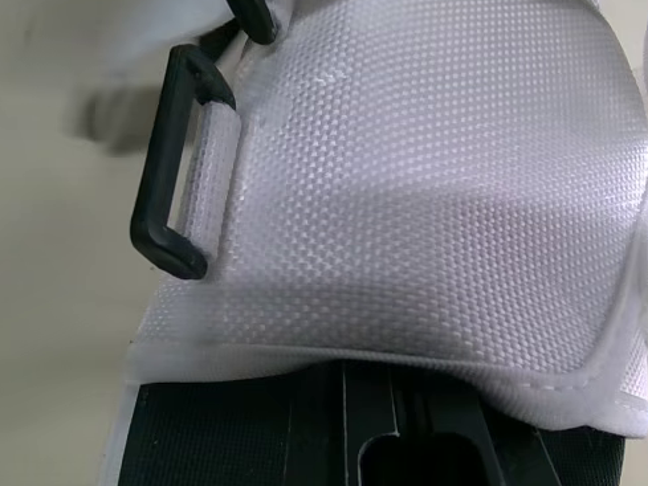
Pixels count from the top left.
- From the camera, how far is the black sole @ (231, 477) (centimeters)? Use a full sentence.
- Measured from the camera, the black sole @ (231, 477) is 8.9 cm away.
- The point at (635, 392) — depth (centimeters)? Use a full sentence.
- The point at (635, 392) appears at a camera distance of 8.3 cm.
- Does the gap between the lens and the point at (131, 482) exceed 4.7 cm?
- Yes.
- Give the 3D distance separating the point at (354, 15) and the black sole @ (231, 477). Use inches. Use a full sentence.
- The straight-line distance between the point at (354, 15) and the black sole @ (231, 477) is 3.3 in.
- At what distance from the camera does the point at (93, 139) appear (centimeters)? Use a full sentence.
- From where the picture was taken, the point at (93, 139) is about 17.4 cm away.
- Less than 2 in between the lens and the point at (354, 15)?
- No.
